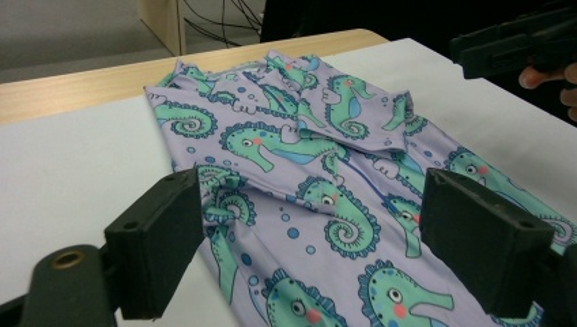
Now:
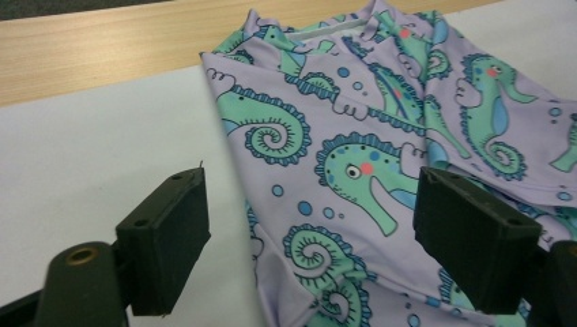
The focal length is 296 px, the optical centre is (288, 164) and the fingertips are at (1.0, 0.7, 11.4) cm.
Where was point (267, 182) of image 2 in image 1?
[184, 146]
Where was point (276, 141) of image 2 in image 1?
[193, 127]
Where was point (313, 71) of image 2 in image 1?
[220, 90]
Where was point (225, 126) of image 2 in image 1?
[158, 122]
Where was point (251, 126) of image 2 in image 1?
[175, 120]
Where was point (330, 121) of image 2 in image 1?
[231, 116]
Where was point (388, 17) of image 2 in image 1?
[279, 59]
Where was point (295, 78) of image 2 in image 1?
[206, 93]
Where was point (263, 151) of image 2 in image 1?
[182, 131]
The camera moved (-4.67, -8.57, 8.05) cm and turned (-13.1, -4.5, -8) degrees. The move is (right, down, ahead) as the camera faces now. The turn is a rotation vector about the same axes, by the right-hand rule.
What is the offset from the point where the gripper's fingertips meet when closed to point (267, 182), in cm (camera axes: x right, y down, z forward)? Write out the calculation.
Same point in image 1: (184, 146)
Lens distortion: small
With the camera's turn undone = (184, 146) rotated by (13.1, 4.5, 8) degrees = (214, 64)
Parallax in y = 64 − 182 = -118 px
Pixels from centre = 64 − 164 = -100 px
Depth = (focal length × move down − pixels from centre × move ahead) ÷ parallax = (296 × (-8.57) − (-100) × 8.05) ÷ (-118) = (-2536.72 − (-805)) ÷ (-118) = -1731.72 ÷ (-118) = 14.7 cm
Right of the camera = (x − centre x) × depth ÷ focal length = (267 − 288) × 14.7 ÷ 296 = -1.0 cm
Down from the camera = (y − centre y) × depth ÷ focal length = (182 − 164) × 14.7 ÷ 296 = 0.9 cm
Offset = (right, down, depth) − fingertips = (-1.0, 0.9, 14.7) − (1.0, 0.7, 11.4) = (-2.0, 0.2, 3.3) cm
Between the fingers? no
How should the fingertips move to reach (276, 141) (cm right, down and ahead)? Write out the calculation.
Same point in image 1: (193, 127)
Lens distortion: small
With the camera's turn undone = (193, 127) rotated by (13.1, 4.5, 8) degrees = (224, 45)
Parallax in y = 45 − 141 = -96 px
Pixels from centre = 45 − 164 = -119 px
Depth = (focal length × move down − pixels from centre × move ahead) ÷ parallax = (296 × (-8.57) − (-119) × 8.05) ÷ (-96) = (-2536.72 − (-957.95)) ÷ (-96) = -1578.77 ÷ (-96) = 16.4 cm
Right of the camera = (x − centre x) × depth ÷ focal length = (276 − 288) × 16.4 ÷ 296 = -0.7 cm
Down from the camera = (y − centre y) × depth ÷ focal length = (141 − 164) × 16.4 ÷ 296 = -1.3 cm
Offset = (right, down, depth) − fingertips = (-0.7, -1.3, 16.4) − (1.0, 0.7, 11.4) = (-1.7, -2.0, 5.0) cm
Between the fingers? no
